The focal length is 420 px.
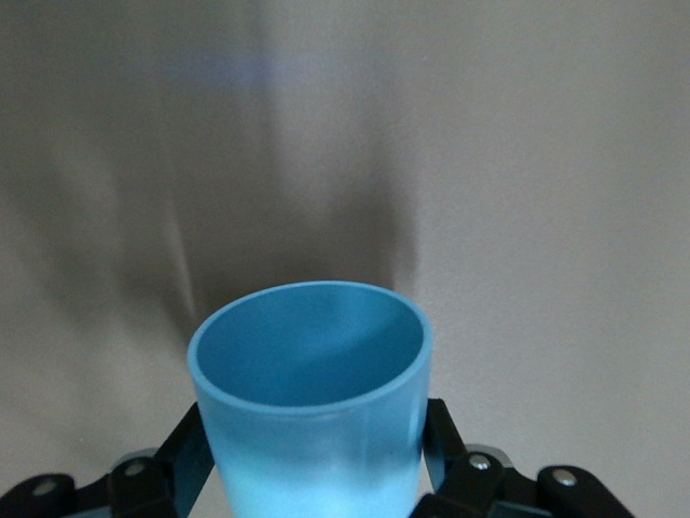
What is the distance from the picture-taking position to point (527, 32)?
15.8cm

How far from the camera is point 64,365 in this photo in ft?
0.56

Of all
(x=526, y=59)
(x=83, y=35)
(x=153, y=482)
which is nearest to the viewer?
(x=153, y=482)

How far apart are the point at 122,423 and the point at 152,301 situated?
0.06 metres

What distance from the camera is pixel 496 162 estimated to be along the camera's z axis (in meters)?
0.17

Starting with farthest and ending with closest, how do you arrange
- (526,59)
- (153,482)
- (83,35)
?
(526,59)
(83,35)
(153,482)

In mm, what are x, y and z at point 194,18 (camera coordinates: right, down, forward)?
(-53, -84, 143)

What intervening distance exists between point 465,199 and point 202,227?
10.7cm

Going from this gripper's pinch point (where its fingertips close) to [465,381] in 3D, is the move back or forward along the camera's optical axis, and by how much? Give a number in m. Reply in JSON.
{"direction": "forward", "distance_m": 0.032}

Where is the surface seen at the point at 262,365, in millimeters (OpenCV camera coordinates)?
(-32, 39, 155)

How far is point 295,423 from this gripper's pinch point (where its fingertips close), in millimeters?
68

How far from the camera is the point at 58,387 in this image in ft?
0.57

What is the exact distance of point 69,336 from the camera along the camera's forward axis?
0.17m

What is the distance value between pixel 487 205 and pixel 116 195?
5.78 inches

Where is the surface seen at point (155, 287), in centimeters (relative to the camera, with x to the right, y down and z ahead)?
(-7.7, 1.1, 16.7)

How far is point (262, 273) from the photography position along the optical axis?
0.17 metres

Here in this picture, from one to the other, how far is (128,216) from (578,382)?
0.22 metres

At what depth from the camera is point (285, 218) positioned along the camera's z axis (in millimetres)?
166

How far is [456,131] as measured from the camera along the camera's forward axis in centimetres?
16.5

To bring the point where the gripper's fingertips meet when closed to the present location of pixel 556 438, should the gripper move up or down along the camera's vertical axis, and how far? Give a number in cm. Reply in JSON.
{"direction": "down", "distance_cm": 3.1}

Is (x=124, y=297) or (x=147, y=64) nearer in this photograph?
(x=147, y=64)

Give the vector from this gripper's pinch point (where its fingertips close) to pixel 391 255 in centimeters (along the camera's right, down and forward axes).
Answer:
(2.9, -6.2, 1.2)

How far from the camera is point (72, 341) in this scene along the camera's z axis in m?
0.17

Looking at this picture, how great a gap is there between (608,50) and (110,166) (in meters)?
0.20

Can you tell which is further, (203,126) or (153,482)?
(203,126)

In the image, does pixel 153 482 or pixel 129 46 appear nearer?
pixel 153 482

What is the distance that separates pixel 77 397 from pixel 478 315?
17.7 cm
